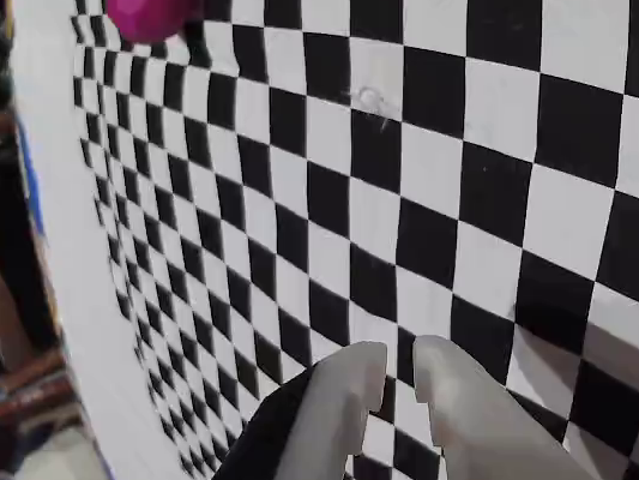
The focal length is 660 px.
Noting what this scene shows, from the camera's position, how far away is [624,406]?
12.9 centimetres

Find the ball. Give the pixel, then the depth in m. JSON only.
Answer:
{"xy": [152, 0], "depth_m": 0.207}

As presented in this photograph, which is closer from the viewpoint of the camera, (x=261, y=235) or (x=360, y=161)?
(x=360, y=161)

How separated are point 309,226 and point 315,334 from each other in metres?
0.04

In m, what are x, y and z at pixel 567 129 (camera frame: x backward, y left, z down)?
(-0.123, -0.050, -0.023)

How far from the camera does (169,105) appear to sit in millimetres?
266

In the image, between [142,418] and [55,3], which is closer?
[55,3]

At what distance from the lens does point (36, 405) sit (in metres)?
1.33

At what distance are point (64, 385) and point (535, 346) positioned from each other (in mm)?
1304

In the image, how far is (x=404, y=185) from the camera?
6.59 inches

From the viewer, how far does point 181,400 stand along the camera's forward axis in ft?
1.24

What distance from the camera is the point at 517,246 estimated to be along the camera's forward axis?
5.63 inches

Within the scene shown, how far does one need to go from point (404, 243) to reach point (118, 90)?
0.20 metres

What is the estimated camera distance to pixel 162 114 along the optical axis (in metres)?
0.27

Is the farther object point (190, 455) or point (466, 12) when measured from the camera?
point (190, 455)

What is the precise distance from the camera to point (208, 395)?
337mm

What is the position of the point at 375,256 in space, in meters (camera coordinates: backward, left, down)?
(-0.185, -0.016, 0.005)

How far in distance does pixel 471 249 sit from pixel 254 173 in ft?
0.32
